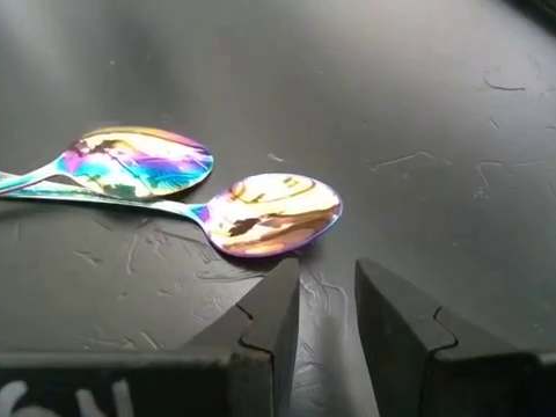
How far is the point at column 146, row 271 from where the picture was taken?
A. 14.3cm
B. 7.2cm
A
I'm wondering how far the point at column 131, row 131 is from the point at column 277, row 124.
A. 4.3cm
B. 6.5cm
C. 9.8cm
B
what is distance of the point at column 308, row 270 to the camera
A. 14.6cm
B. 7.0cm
A
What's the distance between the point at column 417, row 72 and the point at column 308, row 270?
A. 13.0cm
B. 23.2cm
A
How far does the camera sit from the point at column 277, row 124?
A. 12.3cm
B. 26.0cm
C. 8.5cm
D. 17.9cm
D
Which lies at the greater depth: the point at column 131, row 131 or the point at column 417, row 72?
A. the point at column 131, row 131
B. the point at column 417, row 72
B
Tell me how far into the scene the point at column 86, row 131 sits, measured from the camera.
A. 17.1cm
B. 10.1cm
A
